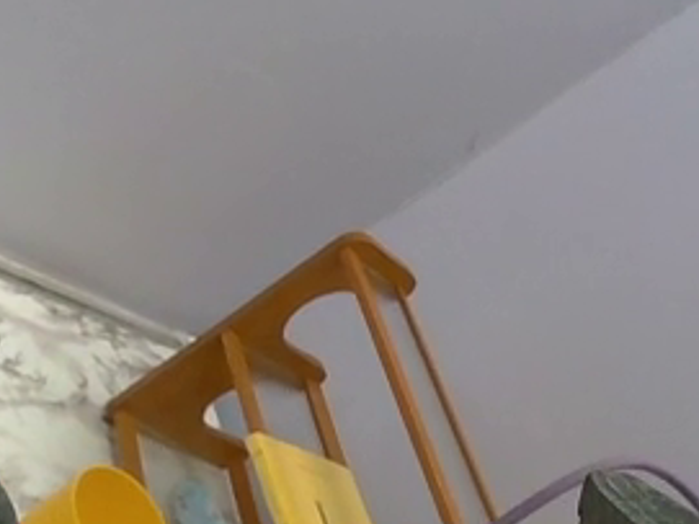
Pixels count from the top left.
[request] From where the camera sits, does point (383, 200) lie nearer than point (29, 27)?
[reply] no
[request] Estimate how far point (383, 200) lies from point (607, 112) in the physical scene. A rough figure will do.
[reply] 25 cm
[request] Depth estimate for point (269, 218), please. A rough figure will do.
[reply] 108 cm
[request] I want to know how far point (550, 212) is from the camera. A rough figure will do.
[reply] 105 cm
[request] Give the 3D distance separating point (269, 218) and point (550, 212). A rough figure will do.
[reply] 29 cm
